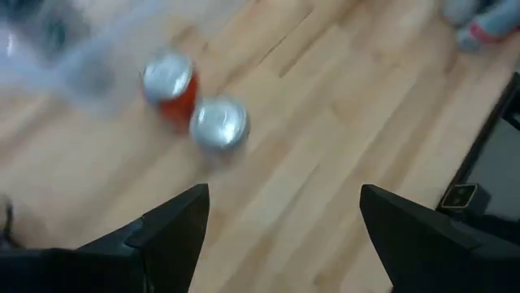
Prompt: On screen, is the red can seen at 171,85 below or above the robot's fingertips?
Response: Above.

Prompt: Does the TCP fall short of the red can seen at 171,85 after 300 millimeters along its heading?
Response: No.

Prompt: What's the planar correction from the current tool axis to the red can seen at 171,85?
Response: Left: 105 millimeters, up: 25 millimeters.

